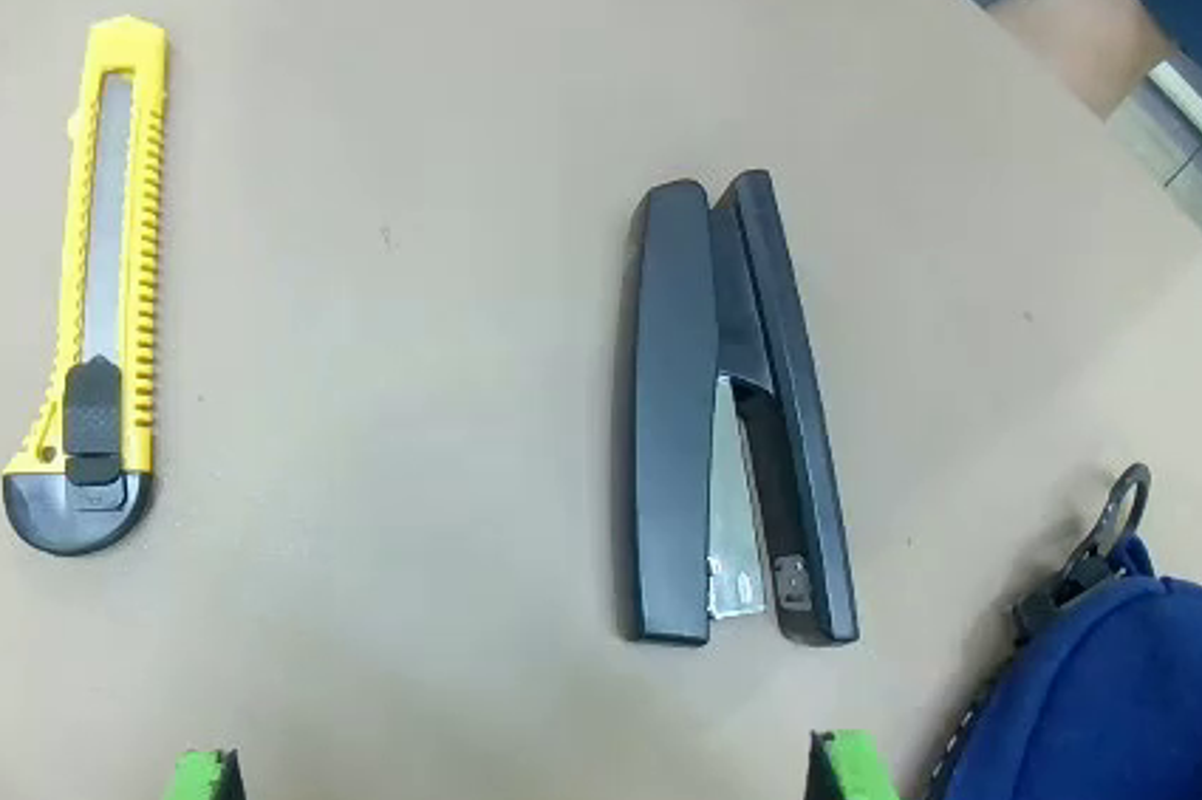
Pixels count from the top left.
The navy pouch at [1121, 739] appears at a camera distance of 22.6 cm.
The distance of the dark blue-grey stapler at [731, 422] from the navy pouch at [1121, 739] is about 13.7 cm.
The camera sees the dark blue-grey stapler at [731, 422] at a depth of 23.9 cm.
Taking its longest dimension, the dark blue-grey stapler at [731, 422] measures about 10.6 cm.
